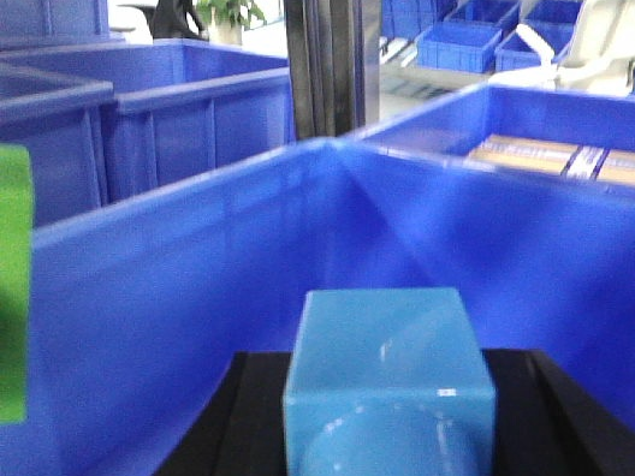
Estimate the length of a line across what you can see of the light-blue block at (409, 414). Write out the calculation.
True size ~ 3.1 cm
Edges: (284, 416), (494, 413)
Apparent size = sqrt((494 - 284)**2 + (416 - 413)**2) = 210 px
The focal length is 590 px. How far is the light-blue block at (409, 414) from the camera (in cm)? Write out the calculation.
Depth = focal length * true size / apparent size = 590 * 3.1 / 210 = 8.7 cm
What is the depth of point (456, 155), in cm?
77.8
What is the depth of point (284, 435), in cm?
8.6
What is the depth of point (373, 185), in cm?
48.9
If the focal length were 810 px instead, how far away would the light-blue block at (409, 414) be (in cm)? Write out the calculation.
Depth = focal length * true size / apparent size = 810 * 3.1 / 210 = 12.0 cm
